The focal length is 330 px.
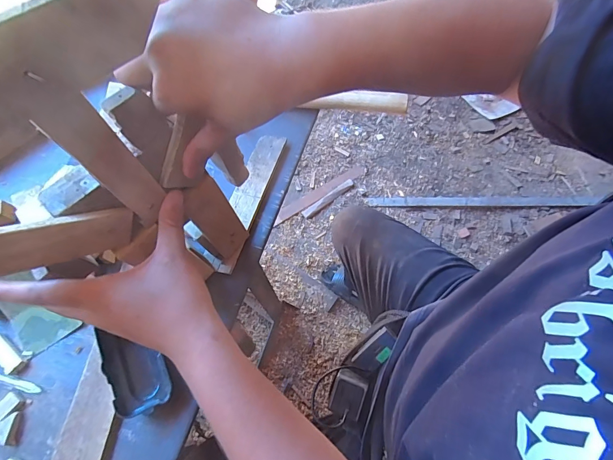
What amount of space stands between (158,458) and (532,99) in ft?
1.615

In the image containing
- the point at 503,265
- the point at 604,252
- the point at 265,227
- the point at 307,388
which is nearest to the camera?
the point at 604,252

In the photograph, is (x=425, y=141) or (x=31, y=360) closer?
(x=31, y=360)

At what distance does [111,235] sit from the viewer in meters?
0.283

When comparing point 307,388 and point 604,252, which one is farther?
point 307,388

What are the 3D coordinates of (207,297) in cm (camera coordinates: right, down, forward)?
(-8.2, 5.6, 29.1)

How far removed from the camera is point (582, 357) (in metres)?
0.159

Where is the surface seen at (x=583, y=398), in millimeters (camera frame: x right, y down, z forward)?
(132, 80, 153)

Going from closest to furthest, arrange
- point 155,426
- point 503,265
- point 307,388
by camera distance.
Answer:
point 503,265 → point 155,426 → point 307,388

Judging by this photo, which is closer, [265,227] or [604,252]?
[604,252]

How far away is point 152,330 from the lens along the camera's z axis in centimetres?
28.0

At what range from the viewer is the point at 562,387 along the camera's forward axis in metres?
0.166

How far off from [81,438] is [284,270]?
0.831m

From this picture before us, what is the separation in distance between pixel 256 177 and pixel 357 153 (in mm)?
1063

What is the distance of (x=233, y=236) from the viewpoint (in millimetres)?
401

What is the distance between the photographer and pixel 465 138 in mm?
1481

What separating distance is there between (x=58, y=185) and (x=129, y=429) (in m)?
0.254

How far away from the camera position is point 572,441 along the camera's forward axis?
14.7cm

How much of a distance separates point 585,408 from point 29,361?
499 mm

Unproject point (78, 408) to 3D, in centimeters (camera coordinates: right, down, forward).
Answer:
(-22.9, 18.0, 36.0)

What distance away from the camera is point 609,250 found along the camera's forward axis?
190 millimetres

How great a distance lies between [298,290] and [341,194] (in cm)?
43.5

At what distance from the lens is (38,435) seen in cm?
36.1
